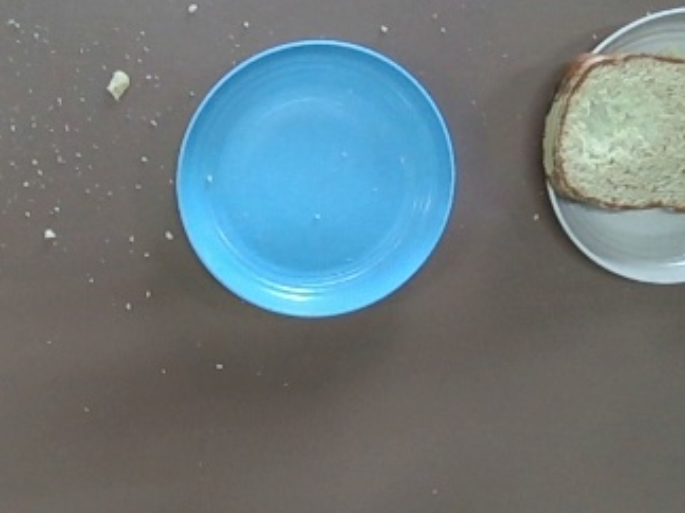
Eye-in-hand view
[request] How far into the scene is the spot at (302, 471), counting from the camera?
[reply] I'd estimate 0.662 meters.
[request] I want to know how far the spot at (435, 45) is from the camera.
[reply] Estimated at 0.601 meters.
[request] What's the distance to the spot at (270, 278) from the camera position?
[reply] I'd estimate 0.610 meters.
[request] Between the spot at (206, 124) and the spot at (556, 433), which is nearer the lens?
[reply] I'd say the spot at (206, 124).
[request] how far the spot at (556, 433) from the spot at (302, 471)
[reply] My estimate is 0.204 meters.
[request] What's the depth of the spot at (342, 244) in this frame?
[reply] Looks like 0.618 meters.
